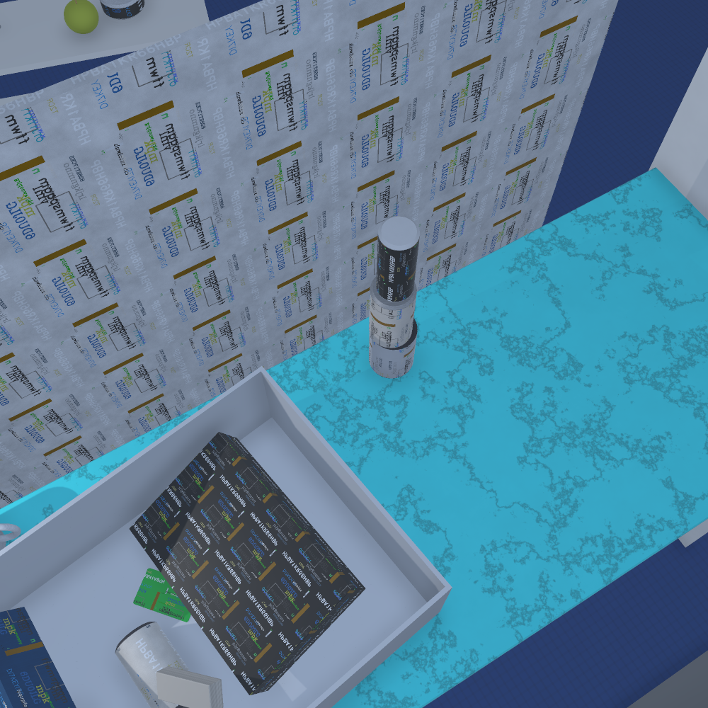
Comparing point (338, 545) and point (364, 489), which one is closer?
point (364, 489)

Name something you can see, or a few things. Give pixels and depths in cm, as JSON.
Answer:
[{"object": "can", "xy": [148, 660], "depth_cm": 107.9}, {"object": "card", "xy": [160, 597], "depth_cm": 118.0}]

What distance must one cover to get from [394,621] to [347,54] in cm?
82.2

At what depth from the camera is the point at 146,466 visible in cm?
113.7

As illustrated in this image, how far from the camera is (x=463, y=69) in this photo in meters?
1.373

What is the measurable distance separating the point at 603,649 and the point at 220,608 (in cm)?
127.9

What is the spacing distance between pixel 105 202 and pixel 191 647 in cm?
64.3

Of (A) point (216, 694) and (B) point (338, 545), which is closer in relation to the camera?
(A) point (216, 694)

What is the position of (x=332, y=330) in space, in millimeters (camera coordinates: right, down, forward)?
(-50, -53, 1892)

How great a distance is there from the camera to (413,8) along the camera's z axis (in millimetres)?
1196

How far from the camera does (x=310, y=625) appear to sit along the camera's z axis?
1045 millimetres

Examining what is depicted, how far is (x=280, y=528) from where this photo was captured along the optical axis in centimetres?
109.4

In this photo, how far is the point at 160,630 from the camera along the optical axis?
1.118 meters

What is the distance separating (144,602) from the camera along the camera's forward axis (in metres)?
1.176

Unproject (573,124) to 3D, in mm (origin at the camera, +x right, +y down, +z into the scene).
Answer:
(464, -483, 1726)

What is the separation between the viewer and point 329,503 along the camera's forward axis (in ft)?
4.079

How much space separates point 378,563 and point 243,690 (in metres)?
0.256
